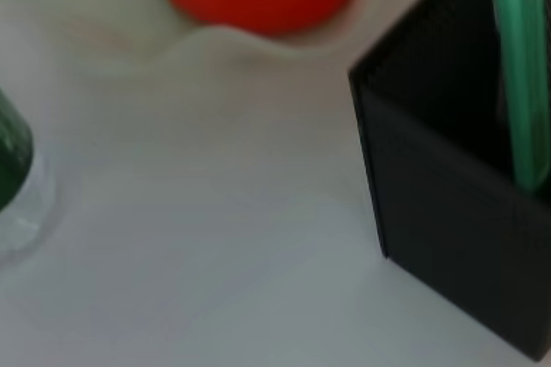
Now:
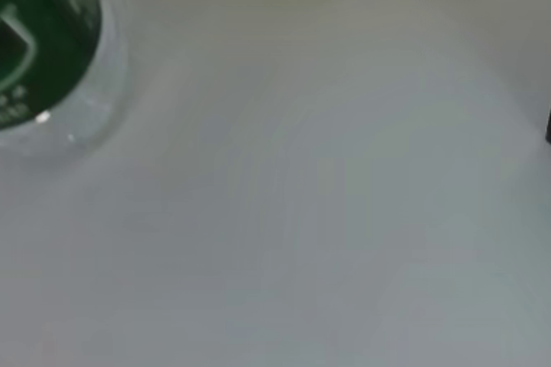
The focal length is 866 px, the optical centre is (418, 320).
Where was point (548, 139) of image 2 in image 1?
[384, 255]
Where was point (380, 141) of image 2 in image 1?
[251, 253]
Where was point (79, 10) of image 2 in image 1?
[12, 148]
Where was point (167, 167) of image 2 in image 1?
[79, 272]
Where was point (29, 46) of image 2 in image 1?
out of view
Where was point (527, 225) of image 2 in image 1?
[362, 319]
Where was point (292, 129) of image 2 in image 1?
[181, 244]
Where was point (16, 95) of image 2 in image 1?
out of view
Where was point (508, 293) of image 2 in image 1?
out of view
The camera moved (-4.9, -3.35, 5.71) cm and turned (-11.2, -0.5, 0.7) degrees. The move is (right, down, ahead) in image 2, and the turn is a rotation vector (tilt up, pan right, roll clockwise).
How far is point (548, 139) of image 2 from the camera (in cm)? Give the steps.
In image 1: (384, 255)
Lens distortion: small
Without the rotation = (384, 255) rotated by (11.2, 0.5, -0.7) degrees = (389, 80)
Shift in x = 389 - 548 = -159 px
Pixels from centre = 389 - 418 = -29 px
Depth = (focal length * move right - pixels from centre * move ahead) / shift = (866 * (-4.9) - (-29) * 5.71) / (-159) = (-4243.4 - (-165.59)) / (-159) = -4077.81 / (-159) = 25.6 cm
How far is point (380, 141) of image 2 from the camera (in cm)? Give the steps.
In image 1: (251, 253)
Lens distortion: small
Without the rotation = (251, 253) rotated by (11.2, 0.5, -0.7) degrees = (251, 80)
Shift in x = 251 - 380 = -129 px
Pixels from centre = 251 - 418 = -167 px
Depth = (focal length * move right - pixels from centre * move ahead) / shift = (866 * (-4.9) - (-167) * 5.71) / (-129) = (-4243.4 - (-953.57)) / (-129) = -3289.83 / (-129) = 25.5 cm
